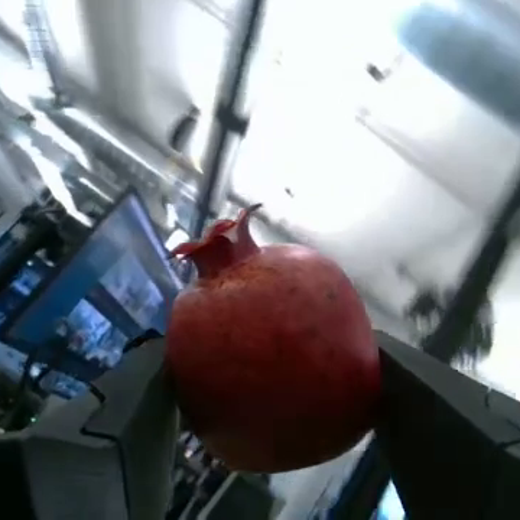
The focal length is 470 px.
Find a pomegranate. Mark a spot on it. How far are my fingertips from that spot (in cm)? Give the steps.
Where the fingertips would meet: pixel (273, 346), depth ≈ 11.0 cm
Pomegranate: pixel (269, 356), depth ≈ 8.1 cm
Forward = object depth − fingertip depth = 8.1 − 11.0 = -2.9 cm
Right of the fingertips ≈ -0.3 cm
Down from the fingertips ≈ -0.3 cm
Total distance = √(forward² + right² + down²) = √((-2.9)² + (-0.3)² + (-0.3)²) = 2.9 cm
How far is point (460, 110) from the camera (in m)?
2.012
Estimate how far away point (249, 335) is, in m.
0.083
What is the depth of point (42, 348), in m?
1.046
